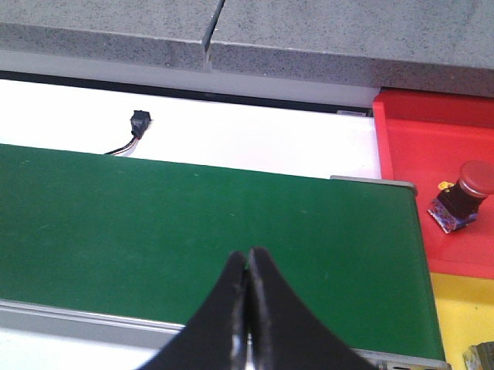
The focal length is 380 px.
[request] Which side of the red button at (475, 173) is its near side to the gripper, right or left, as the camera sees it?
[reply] left
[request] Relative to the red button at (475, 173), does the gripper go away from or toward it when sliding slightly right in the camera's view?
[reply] toward
